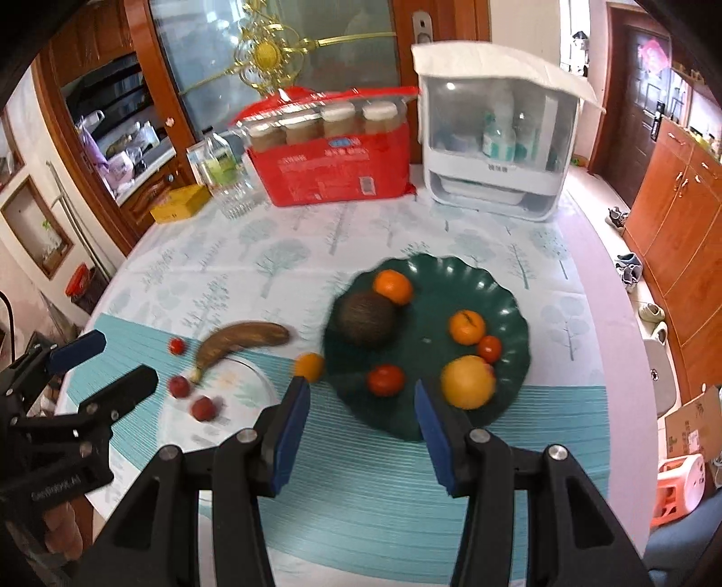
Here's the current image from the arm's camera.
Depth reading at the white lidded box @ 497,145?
33.7 cm
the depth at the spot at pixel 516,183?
35.7 cm
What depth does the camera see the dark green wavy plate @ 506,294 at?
31.0 cm
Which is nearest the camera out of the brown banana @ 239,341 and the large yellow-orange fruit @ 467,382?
the large yellow-orange fruit
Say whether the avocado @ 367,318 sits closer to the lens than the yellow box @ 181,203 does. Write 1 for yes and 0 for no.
1
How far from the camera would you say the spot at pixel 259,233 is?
49.0 cm
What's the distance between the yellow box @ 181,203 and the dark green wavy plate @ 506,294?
74.3 cm
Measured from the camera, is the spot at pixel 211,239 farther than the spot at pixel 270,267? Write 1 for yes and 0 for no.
1
